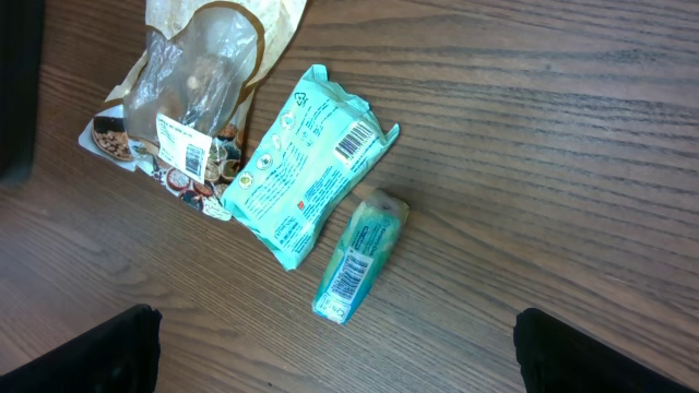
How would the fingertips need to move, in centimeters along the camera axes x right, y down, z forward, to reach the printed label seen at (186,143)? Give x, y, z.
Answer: (-11.9, -7.3, 16.7)
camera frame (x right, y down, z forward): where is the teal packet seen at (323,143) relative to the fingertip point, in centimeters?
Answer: (-1.5, -6.8, 13.5)
